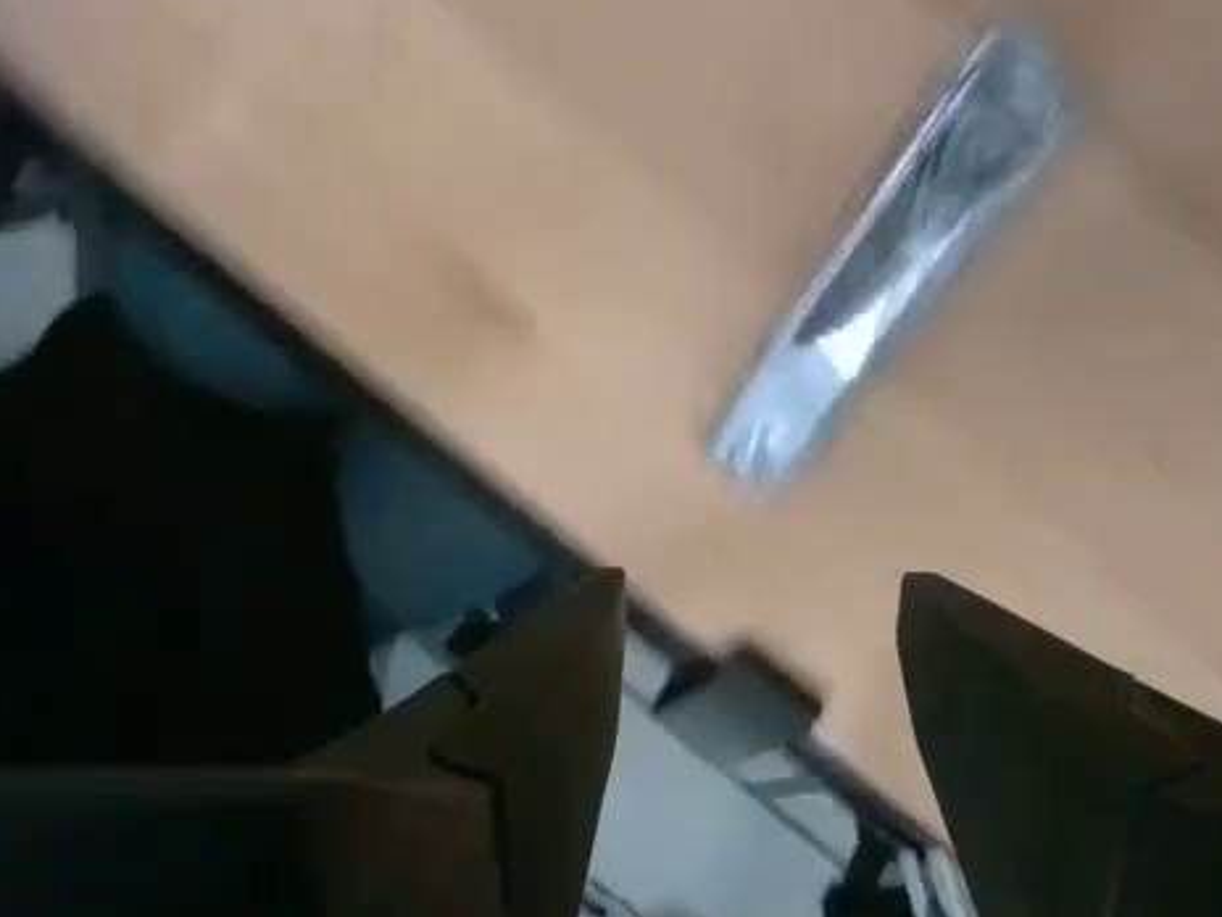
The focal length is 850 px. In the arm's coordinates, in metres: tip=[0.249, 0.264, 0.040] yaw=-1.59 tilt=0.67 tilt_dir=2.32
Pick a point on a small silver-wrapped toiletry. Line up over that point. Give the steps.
Small silver-wrapped toiletry: pixel (899, 249)
Spot straight below the gripper: (904, 394)
Error right in the picture ≈ -0.005 m
Error up in the picture ≈ 0.026 m
Picture right, in the arm's axes = (cos(yaw), sin(yaw)) = (cos(-1.59), sin(-1.59)) = (-0.019, -1.000)
Picture up, in the arm's axes = (-sin(yaw), cos(yaw)) = (1.000, -0.019)
Move = error right · picture right + error up · picture up = -0.005 · (-0.019, -1.000) + 0.026 · (1.000, -0.019) = (0.026, 0.005) m
Goal = tip + move = (0.249, 0.264) + (0.026, 0.005) = (0.275, 0.269) m
Distance to move = √(0.026² + 0.005²) = 0.026 m
Lined up before the move (within 0.02 m)? 0.026 ≥ 0.02, so no
